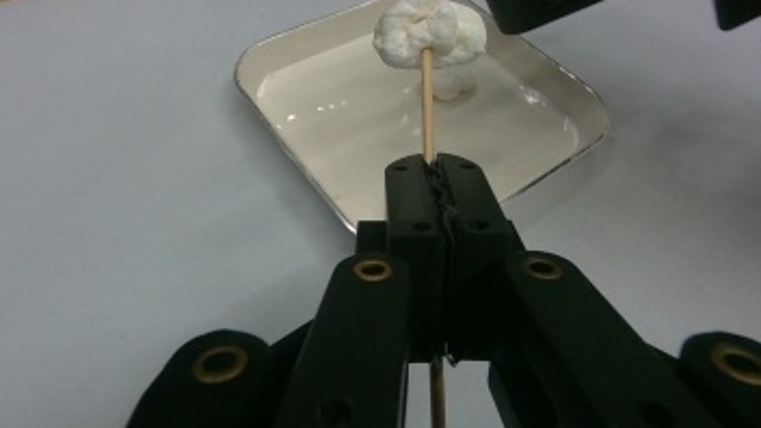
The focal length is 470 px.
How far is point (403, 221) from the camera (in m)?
0.082
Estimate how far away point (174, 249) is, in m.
0.196
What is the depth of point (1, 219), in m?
0.200
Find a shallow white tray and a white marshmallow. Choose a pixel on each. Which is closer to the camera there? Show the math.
Shallow white tray: at (336, 100), depth: about 25.2 cm
White marshmallow: at (426, 22), depth: about 9.7 cm
Compare the depths: 9.7 < 25.2
Closer to the camera: white marshmallow
